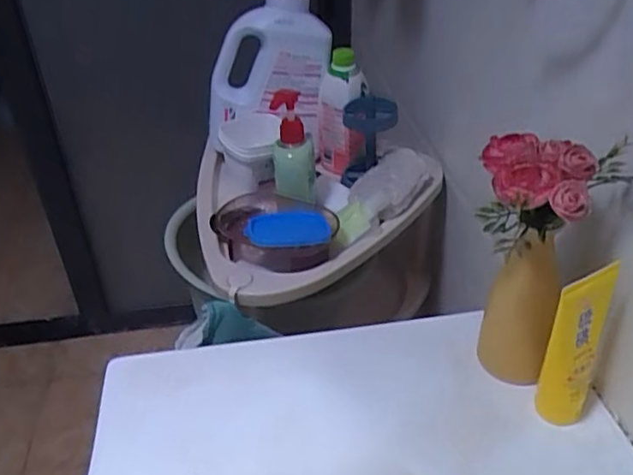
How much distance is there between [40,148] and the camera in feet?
5.535

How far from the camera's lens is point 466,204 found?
900mm

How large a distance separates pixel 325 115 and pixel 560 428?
0.571 meters

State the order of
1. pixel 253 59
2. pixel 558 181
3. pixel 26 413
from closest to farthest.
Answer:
pixel 558 181 → pixel 253 59 → pixel 26 413

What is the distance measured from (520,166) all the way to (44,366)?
5.868 ft

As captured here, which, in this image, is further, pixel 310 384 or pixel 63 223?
pixel 63 223

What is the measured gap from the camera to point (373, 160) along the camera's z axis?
2.921ft

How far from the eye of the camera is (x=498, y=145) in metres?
0.472

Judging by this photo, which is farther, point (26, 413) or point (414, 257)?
point (26, 413)

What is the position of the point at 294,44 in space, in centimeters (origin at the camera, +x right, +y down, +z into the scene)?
(-3.3, -28.9, 90.0)

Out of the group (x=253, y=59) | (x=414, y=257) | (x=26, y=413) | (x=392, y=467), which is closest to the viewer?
(x=392, y=467)

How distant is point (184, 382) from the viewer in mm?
593

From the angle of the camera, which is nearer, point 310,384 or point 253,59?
point 310,384

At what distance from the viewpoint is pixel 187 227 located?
0.920 meters

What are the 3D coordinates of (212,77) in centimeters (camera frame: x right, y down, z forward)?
(-16.5, -25.4, 95.2)

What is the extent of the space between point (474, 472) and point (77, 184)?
4.965ft

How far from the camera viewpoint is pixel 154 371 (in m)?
0.600

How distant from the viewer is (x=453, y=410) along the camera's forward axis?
1.800 ft

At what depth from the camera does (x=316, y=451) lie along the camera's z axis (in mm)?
542

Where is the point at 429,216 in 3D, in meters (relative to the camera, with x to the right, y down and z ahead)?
(0.176, -0.033, 0.942)

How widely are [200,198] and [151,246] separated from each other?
74.5cm

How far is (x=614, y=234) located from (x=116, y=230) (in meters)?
1.498

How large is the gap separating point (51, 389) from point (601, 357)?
5.525 ft
